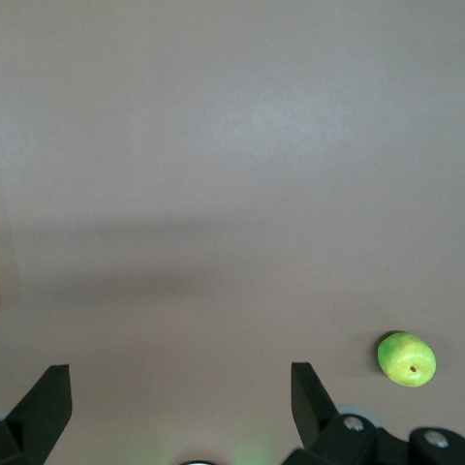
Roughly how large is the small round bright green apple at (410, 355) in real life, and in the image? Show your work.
Physical span ~ 7.7 cm
Opposite edges: (389, 377), (424, 342)
Span in the image = sqrt((424 - 389)**2 + (377 - 342)**2) = 49 px
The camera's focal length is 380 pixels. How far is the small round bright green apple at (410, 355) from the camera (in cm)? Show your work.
Distance = focal length * physical span / span in the image = 380 * 7.7 / 49 = 59.7 cm
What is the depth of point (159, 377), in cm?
67.4
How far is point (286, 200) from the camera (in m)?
0.60
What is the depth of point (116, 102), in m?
0.59
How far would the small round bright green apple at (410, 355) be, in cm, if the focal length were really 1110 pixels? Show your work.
Distance = focal length * physical span / span in the image = 1110 * 7.7 / 49 = 174.4 cm
